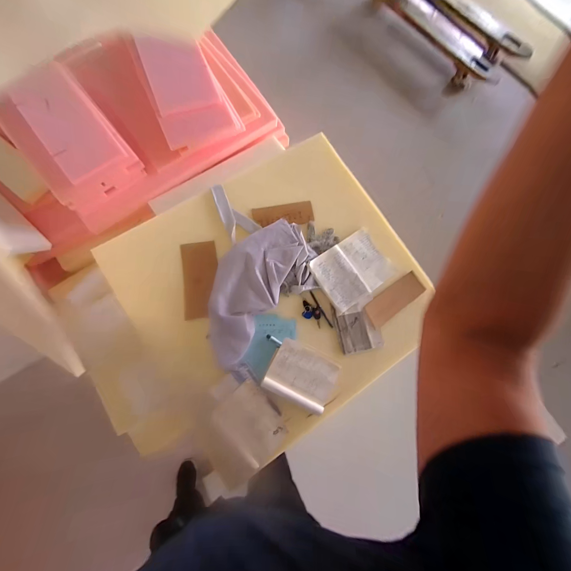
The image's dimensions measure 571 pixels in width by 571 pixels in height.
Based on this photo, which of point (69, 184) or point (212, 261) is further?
point (69, 184)

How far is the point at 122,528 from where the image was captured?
0.960 m

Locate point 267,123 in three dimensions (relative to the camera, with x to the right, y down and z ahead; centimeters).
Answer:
(-8.3, -75.5, 118.5)

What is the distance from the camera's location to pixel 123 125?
1135 mm

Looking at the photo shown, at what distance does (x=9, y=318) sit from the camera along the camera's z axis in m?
0.482

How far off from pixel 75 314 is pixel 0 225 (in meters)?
0.397

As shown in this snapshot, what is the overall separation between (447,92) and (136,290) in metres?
2.583

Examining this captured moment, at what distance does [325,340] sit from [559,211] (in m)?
0.663

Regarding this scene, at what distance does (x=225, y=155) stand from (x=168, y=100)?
28.2 centimetres

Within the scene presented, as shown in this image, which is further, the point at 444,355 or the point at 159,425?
the point at 159,425

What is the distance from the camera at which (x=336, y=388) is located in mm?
775

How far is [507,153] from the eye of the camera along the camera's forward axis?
0.198m

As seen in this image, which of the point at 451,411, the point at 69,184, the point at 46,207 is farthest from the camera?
the point at 46,207

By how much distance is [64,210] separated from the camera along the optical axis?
1.163 meters

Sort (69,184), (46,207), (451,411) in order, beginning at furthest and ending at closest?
(46,207) → (69,184) → (451,411)

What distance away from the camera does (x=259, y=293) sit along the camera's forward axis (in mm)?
765

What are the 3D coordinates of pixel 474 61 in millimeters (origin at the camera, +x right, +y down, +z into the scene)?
(1412, -1675, 1895)

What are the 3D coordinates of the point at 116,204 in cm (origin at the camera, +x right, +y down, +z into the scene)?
(-70.4, -33.9, 105.7)

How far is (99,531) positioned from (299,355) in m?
0.977

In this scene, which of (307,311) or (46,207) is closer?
(307,311)

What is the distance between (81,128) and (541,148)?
4.386ft

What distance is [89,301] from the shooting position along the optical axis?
43.22 inches

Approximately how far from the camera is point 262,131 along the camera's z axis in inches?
46.97
